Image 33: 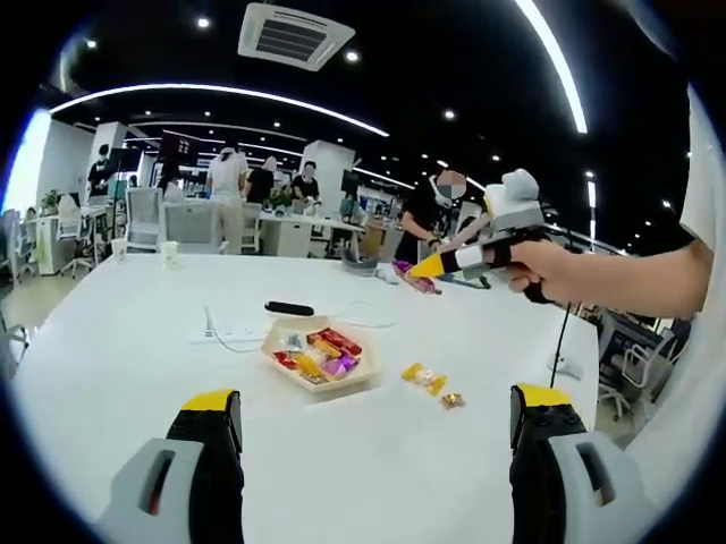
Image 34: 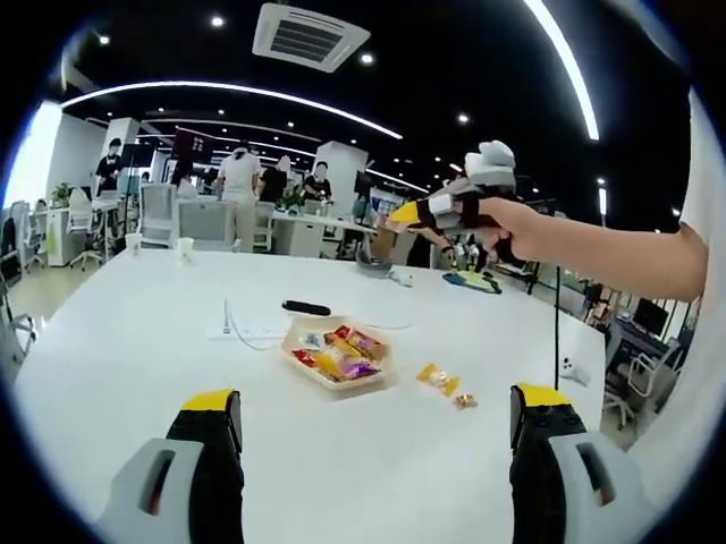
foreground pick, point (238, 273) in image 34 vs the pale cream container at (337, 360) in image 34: The pale cream container at (337, 360) in image 34
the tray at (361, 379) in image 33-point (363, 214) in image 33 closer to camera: The tray at (361, 379) in image 33
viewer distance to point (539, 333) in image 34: 78.0 cm
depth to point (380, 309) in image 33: 69.2 cm
